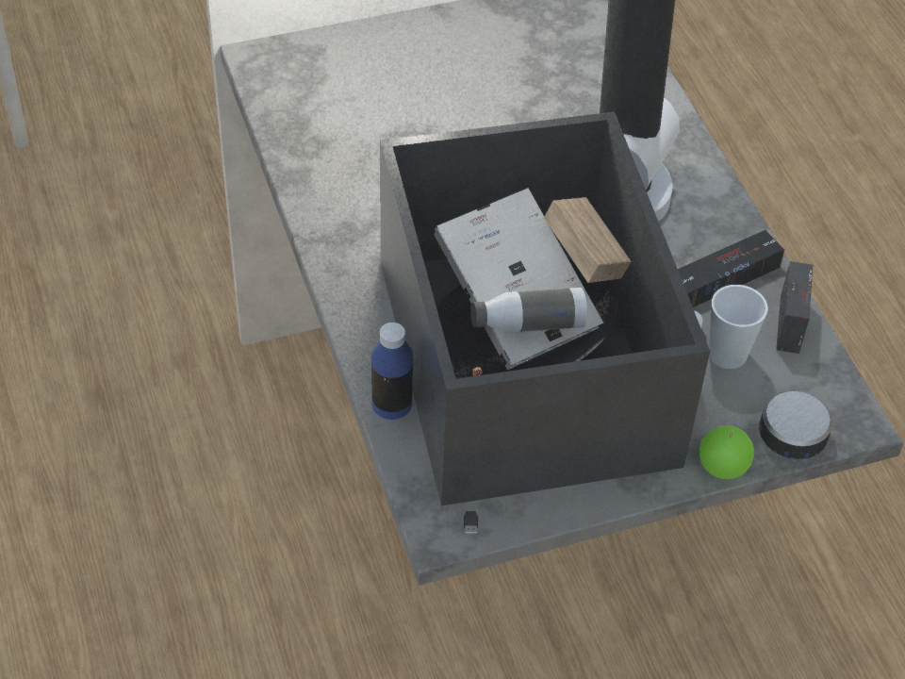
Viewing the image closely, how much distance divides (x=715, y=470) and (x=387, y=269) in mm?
498

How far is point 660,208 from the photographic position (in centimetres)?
232.1

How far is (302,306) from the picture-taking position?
10.021ft

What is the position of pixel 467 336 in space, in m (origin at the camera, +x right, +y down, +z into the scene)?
(0.019, -0.004, 2.175)

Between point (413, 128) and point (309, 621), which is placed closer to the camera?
point (413, 128)

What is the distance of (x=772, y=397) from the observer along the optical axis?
6.926 feet

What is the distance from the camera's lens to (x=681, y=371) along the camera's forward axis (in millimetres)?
1928

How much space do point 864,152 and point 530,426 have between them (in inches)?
68.86

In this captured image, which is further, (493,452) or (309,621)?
(309,621)

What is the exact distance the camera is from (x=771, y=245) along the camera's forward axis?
2274 millimetres

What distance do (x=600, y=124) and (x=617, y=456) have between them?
0.428 meters

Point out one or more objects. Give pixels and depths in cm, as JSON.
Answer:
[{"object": "bottle", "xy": [533, 310], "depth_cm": 201.9}, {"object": "can", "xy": [796, 424], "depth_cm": 208.2}]

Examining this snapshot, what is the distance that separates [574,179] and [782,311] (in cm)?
31.6

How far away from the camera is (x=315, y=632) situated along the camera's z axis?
2.705 m

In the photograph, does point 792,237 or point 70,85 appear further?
point 70,85

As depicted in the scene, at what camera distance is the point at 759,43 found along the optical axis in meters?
3.667

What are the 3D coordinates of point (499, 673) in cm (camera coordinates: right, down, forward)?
(7.3, 51.9, 266.8)

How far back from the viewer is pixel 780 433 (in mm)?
2073
